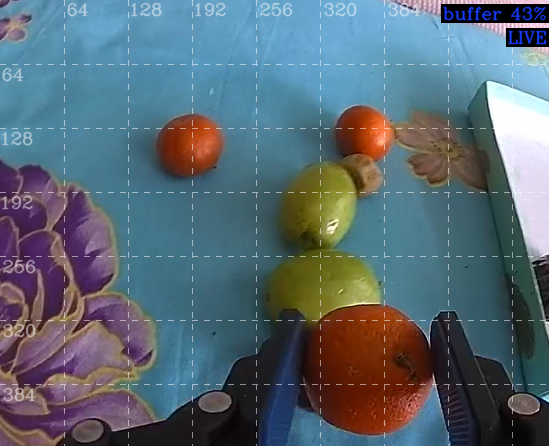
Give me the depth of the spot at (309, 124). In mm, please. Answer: 269 mm
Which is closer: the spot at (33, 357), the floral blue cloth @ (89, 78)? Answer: the spot at (33, 357)
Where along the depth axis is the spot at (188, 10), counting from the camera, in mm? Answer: 313 mm
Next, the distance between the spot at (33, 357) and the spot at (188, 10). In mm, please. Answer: 273 mm
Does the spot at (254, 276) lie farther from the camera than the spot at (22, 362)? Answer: yes
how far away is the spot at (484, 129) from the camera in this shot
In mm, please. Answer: 269 mm
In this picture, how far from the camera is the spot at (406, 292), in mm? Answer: 212 mm
